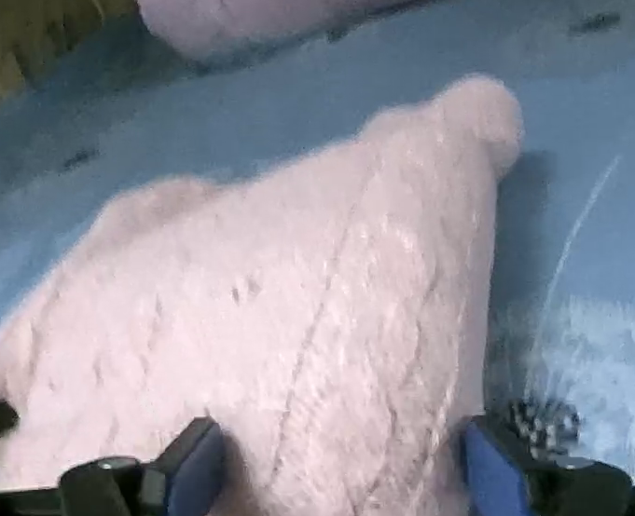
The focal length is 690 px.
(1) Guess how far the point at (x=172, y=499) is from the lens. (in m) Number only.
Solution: 0.100
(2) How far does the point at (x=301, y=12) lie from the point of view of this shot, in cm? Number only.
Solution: 80.3
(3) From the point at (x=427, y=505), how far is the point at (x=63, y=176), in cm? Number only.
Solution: 72.3
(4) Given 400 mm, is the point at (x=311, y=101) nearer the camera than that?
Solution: No.
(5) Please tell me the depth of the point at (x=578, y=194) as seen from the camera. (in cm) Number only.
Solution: 29.3
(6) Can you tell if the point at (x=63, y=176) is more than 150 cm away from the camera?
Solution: No.
